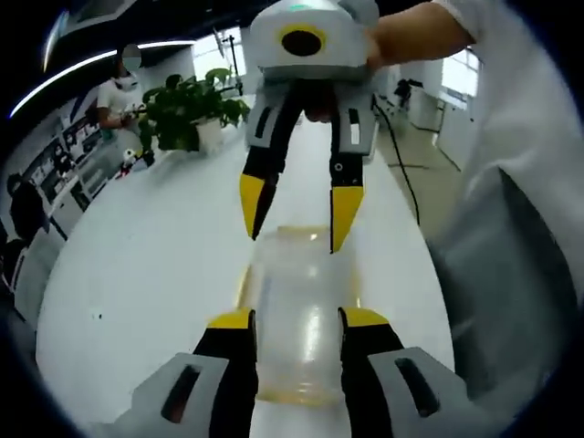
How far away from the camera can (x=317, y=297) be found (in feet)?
0.766

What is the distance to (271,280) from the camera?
0.835ft

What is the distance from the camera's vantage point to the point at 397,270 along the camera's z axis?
24.6 cm

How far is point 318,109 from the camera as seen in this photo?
0.506 ft

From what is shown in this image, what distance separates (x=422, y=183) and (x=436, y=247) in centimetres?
183.6

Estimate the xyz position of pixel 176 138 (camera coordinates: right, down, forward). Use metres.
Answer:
(-0.357, -0.242, 0.456)

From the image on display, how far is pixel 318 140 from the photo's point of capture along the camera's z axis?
21.60 inches

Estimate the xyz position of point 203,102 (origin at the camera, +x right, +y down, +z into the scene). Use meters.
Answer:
(-0.269, -0.339, 0.437)

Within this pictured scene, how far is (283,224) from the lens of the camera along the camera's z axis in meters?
0.324

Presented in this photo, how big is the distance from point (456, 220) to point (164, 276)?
0.485m

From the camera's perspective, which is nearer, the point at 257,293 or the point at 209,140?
the point at 257,293

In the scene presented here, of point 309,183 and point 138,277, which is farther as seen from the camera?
point 309,183

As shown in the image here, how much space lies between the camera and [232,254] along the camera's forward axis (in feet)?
0.948

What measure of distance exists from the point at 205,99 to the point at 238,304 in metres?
0.537

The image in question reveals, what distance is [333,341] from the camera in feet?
0.625

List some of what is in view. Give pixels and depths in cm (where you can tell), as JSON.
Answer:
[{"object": "white table", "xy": [146, 255], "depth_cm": 29.2}, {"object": "clear plastic container", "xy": [299, 283]}, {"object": "person", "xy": [119, 91]}, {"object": "potted plant", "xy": [187, 105], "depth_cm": 40.7}]

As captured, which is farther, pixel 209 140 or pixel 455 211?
pixel 209 140

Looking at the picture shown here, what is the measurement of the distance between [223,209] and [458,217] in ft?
1.389
